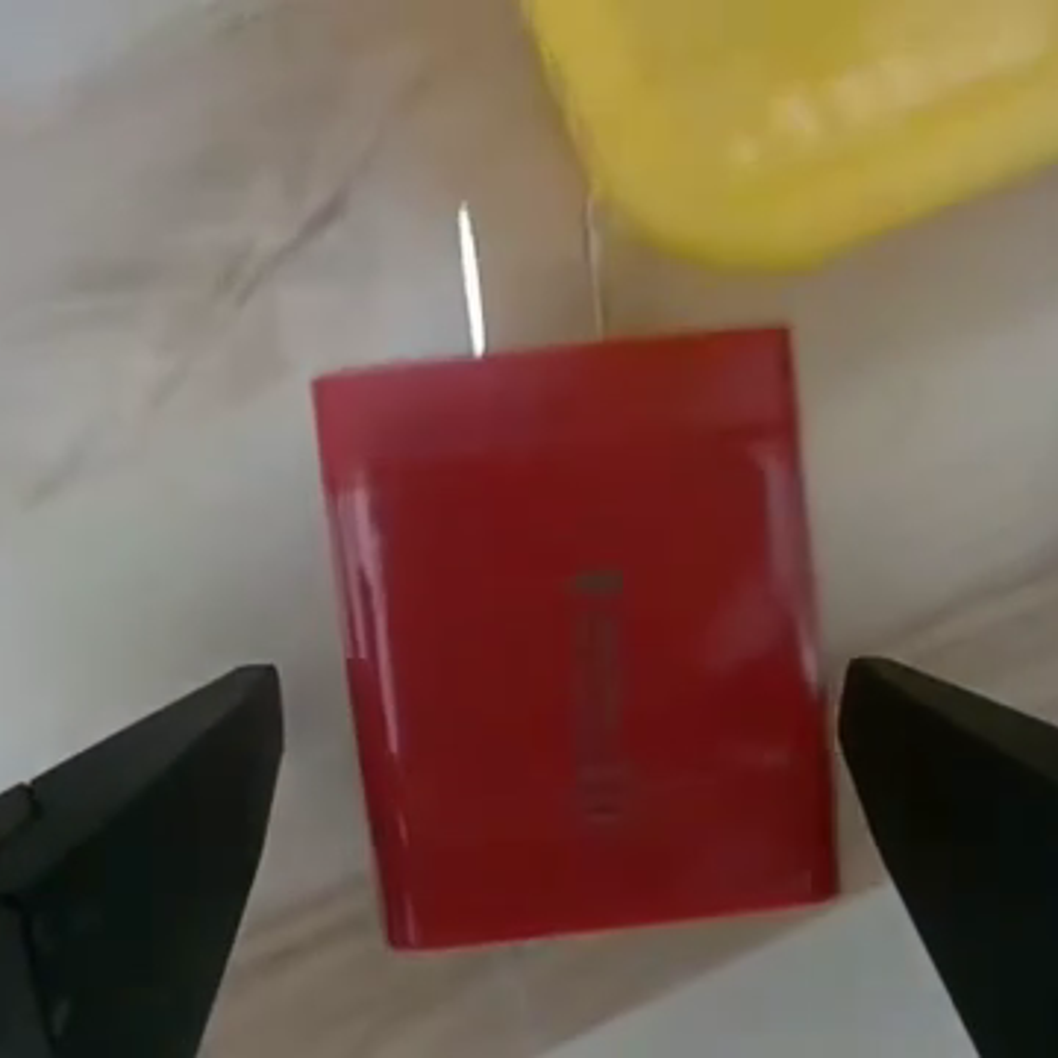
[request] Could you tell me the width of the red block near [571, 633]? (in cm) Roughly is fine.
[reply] 4 cm.
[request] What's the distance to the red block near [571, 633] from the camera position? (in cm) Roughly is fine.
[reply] 9 cm.
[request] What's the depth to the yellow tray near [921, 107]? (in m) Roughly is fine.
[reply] 0.06 m.
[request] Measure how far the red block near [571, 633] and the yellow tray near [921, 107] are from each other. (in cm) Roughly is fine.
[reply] 5 cm.
